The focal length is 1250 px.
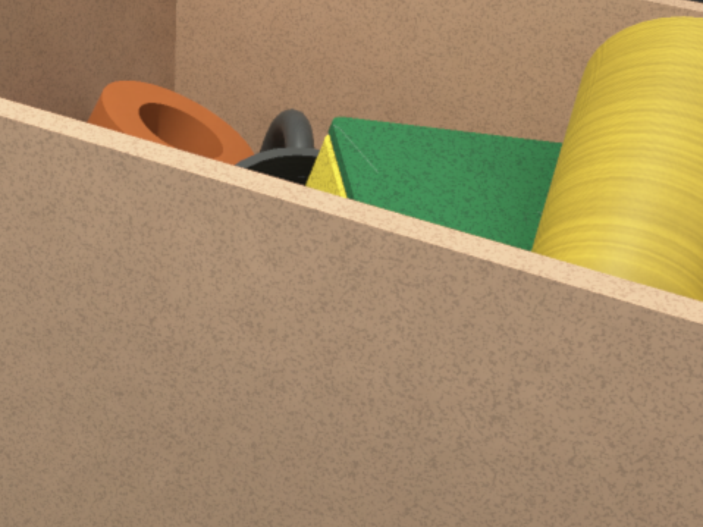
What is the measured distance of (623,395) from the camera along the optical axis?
0.272 m

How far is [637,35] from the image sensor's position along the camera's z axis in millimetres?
354

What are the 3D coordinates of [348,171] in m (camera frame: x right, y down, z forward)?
(-0.001, -0.026, 0.356)

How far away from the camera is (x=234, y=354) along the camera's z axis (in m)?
0.314

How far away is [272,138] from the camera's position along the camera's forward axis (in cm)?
44.3

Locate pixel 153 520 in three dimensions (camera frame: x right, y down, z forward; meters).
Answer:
(-0.057, 0.074, 0.356)

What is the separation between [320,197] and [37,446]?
0.436ft

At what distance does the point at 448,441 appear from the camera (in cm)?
29.8

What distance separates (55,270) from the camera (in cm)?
32.7

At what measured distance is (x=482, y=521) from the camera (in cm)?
30.4

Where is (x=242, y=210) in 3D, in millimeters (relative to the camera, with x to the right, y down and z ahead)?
(-25, -12, 292)

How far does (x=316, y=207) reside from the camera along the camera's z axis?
0.932 feet

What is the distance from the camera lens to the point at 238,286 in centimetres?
30.3
